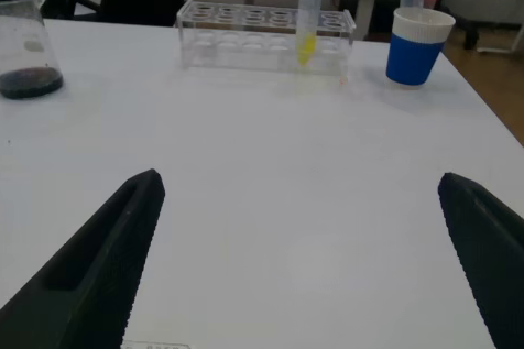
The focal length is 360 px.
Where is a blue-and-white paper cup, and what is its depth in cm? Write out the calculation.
Pixel: (423, 25)
Endpoints: (391, 43), (440, 50)
Size in pixels = sqrt((440 - 391)^2 + (50 - 43)^2) = 49 px
Physical size ≈ 6.3 cm
Distance from the camera = focal length * physical size / size in pixels = 360 * 6.3 / 49 = 46.3 cm
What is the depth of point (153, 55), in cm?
54.1
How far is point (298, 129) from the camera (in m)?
0.41
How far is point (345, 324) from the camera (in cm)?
24.0
